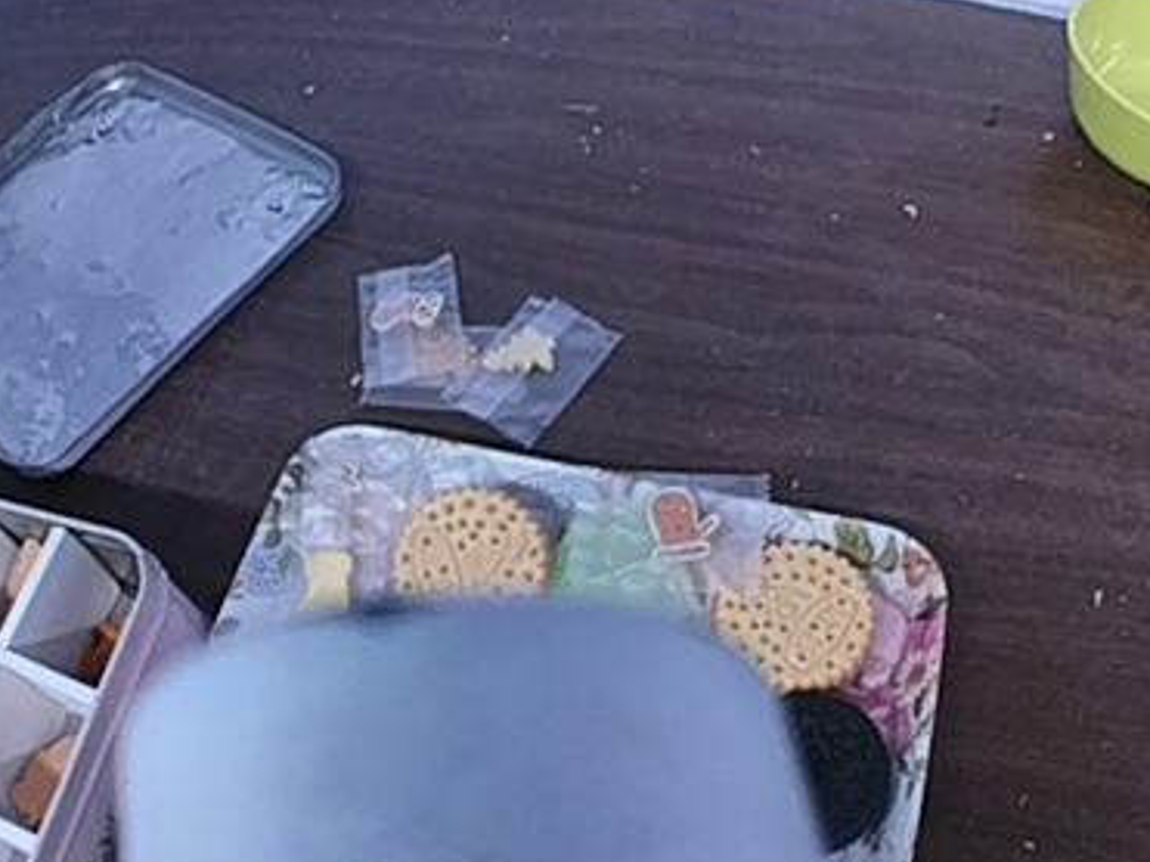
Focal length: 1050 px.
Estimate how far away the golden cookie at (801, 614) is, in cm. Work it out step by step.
Real span ≈ 3.9 cm
Opposite edges: (760, 576), (857, 668)
Span in pixels = sqrt((857 - 760)^2 + (668 - 576)^2) = 134 px
Distance = focal length * real span / span in pixels = 1050 * 3.9 / 134 = 30.6 cm
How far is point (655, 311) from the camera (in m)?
0.38
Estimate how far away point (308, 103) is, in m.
0.47
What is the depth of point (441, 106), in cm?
46.0
